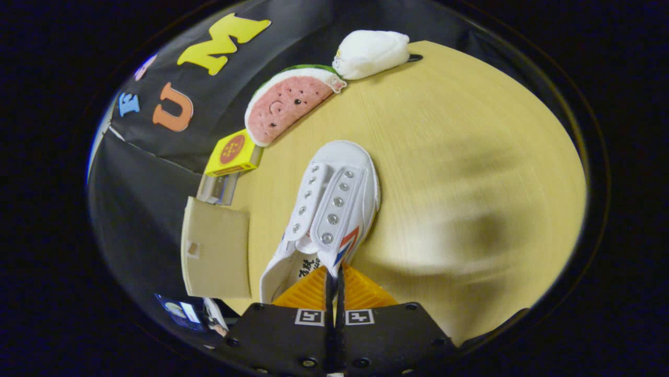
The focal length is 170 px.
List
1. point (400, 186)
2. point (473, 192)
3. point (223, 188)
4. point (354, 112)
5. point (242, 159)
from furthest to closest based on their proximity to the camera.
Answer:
point (223, 188) → point (242, 159) → point (354, 112) → point (400, 186) → point (473, 192)

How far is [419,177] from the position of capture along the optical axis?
17.0cm

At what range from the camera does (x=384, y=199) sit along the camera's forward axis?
18.6 centimetres

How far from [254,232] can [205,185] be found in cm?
39.5

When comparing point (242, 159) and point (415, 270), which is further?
point (242, 159)

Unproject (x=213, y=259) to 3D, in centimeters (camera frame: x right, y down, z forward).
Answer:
(-27.0, 16.7, 25.4)

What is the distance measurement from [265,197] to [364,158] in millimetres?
263

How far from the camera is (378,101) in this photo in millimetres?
250

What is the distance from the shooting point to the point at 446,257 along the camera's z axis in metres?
0.12

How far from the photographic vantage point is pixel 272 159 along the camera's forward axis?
1.321 feet

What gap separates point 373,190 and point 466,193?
10.0 centimetres

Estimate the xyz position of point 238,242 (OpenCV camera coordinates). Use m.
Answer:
(-0.236, 0.136, 0.323)

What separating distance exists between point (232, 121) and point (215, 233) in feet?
2.17

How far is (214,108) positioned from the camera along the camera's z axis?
53.2cm

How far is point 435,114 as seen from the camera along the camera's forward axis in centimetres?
17.9

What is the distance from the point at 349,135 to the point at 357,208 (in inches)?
6.40

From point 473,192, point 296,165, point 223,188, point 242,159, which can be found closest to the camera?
point 473,192

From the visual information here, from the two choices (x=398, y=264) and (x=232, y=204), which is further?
(x=232, y=204)

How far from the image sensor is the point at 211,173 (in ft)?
1.56

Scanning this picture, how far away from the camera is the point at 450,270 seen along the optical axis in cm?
11.3

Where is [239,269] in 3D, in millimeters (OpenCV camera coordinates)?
(-233, 207, 298)

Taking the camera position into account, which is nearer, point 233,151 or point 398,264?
point 398,264

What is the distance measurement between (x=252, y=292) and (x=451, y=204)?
423 millimetres
